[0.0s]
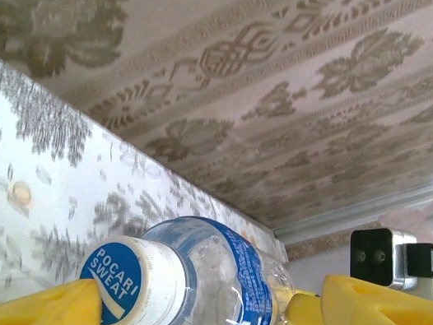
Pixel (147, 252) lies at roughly 10 cm from the camera.
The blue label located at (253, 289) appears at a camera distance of 13 cm.
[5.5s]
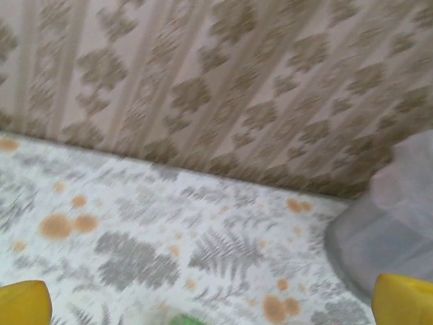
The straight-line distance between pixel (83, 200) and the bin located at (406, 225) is 53 cm.
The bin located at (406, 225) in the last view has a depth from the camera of 54 cm.
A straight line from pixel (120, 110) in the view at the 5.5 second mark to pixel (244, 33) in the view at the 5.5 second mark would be 22 cm long.
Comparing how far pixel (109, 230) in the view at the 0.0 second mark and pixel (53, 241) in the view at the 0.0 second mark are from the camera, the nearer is pixel (53, 241) in the view at the 0.0 second mark.
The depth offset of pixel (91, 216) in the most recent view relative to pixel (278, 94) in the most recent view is -9 cm.
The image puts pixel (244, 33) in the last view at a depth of 46 cm.
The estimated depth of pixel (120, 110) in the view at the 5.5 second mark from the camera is 52 cm.
